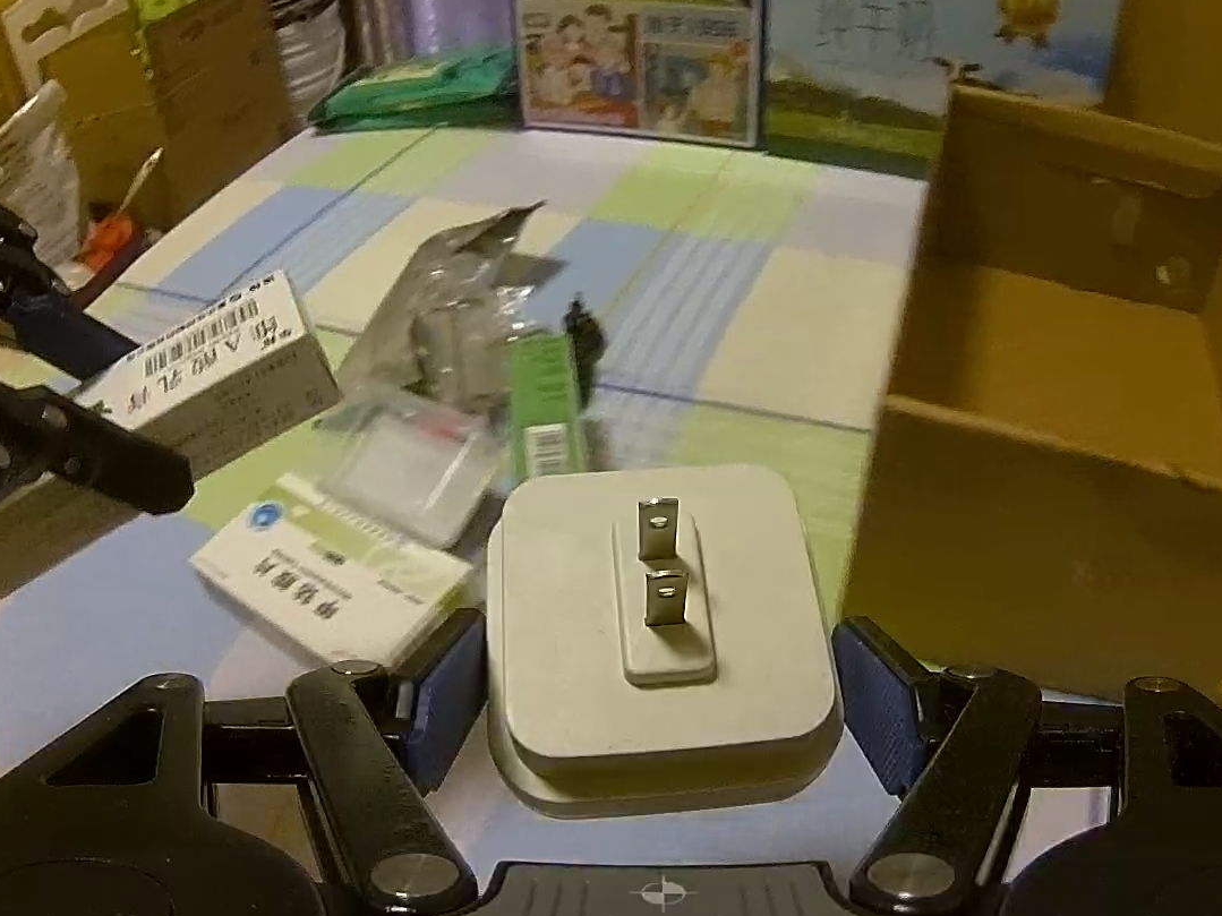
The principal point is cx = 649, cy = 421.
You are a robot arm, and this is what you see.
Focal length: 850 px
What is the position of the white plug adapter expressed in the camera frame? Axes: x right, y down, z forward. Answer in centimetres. (0.0, 3.3, 11.8)
